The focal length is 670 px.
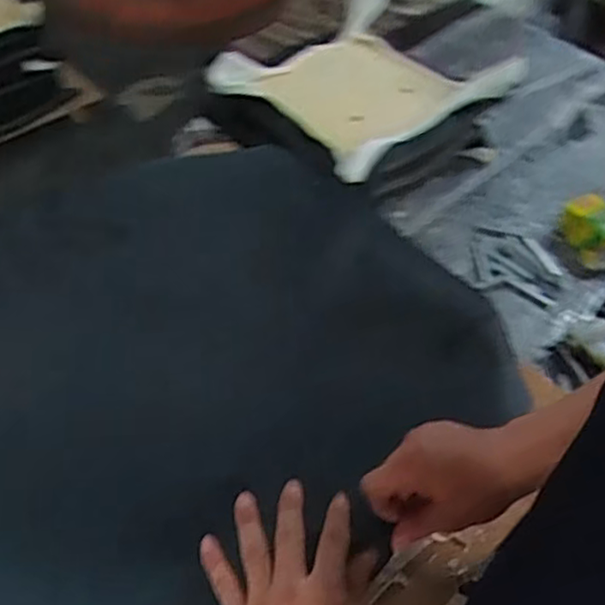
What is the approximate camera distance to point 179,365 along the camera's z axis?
70.7cm

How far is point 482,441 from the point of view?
54.1 centimetres

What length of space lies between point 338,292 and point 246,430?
0.639 ft

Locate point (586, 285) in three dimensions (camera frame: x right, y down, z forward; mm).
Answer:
(535, -31, 1262)

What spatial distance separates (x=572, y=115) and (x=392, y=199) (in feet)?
1.843

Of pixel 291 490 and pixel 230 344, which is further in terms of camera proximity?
pixel 230 344

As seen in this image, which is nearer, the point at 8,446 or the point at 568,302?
the point at 8,446

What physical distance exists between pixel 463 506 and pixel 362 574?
3.81 inches

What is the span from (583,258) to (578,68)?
0.599m

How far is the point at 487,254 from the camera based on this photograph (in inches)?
50.49

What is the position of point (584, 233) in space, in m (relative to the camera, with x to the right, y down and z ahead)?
(0.556, -0.136, 1.322)

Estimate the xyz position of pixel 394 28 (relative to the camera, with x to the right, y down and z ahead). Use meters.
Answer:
(0.220, -0.654, 1.611)

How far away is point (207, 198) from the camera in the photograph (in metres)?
0.851

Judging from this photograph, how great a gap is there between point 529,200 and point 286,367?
0.868 meters

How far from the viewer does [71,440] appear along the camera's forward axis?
2.356 ft

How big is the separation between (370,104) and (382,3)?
441 millimetres

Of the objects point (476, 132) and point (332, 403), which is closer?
point (332, 403)

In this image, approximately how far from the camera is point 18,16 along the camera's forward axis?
2.175 metres

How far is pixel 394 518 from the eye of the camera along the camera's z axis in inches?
22.34

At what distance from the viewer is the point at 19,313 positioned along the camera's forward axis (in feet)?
2.101

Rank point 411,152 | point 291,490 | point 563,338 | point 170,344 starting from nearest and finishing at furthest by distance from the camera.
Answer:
point 291,490 < point 170,344 < point 563,338 < point 411,152

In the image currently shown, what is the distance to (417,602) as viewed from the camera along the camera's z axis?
0.604 metres

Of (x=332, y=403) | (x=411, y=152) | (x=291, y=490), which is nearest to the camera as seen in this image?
(x=291, y=490)
